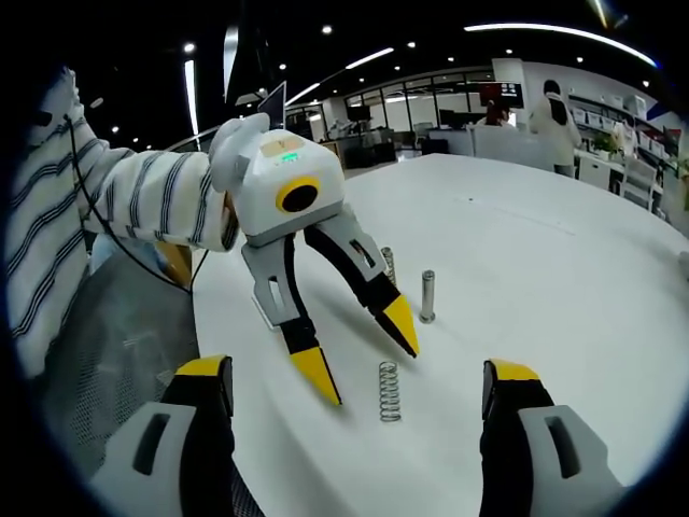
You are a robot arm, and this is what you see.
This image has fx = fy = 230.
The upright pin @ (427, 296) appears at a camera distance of 20.6 centimetres.
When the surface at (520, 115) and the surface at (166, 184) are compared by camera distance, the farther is the surface at (520, 115).
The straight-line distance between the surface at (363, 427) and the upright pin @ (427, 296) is 13.0 centimetres.
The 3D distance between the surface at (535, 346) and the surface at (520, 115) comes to 355.5 centimetres.
